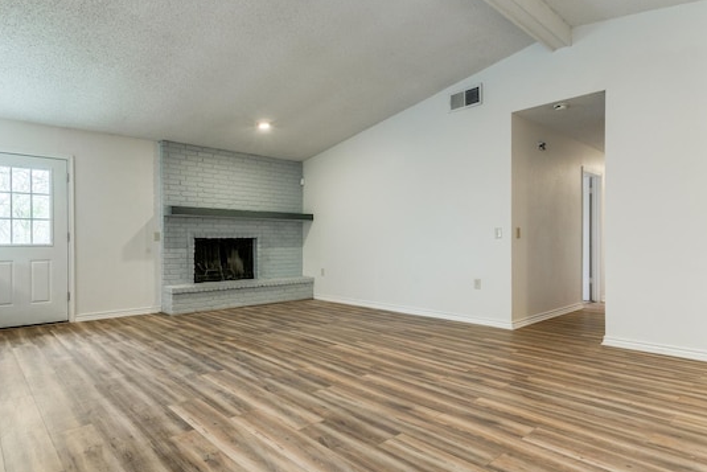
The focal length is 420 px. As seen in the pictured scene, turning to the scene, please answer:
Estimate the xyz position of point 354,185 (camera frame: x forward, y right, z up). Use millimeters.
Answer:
(6457, 15, 768)

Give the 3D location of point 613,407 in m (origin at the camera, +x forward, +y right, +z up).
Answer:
(2.45, 1.50, -0.99)

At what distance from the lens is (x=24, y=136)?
15.8ft

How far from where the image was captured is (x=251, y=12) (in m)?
3.42

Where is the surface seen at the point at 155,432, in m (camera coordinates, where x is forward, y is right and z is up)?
(2.10, -1.02, -1.01)

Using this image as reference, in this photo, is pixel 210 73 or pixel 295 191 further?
pixel 295 191

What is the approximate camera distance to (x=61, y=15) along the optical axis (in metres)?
3.09

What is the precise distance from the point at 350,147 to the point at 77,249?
13.0 feet

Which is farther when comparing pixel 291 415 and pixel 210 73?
pixel 210 73

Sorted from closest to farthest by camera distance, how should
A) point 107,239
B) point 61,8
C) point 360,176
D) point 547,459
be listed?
point 547,459, point 61,8, point 107,239, point 360,176

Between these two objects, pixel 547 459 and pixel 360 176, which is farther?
pixel 360 176

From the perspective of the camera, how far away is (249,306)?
628 cm

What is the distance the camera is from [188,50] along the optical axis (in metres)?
3.78

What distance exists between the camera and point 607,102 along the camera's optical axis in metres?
3.99

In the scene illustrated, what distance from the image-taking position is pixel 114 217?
17.8ft

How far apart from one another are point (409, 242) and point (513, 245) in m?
1.42

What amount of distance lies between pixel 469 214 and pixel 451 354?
197 centimetres

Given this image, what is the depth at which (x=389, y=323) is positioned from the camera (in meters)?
4.98

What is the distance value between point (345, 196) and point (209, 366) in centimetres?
389

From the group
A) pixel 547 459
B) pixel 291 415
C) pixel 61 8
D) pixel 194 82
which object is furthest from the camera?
pixel 194 82

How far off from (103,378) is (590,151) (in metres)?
6.50

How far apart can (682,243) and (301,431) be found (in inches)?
137

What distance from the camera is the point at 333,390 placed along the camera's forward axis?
2.73m
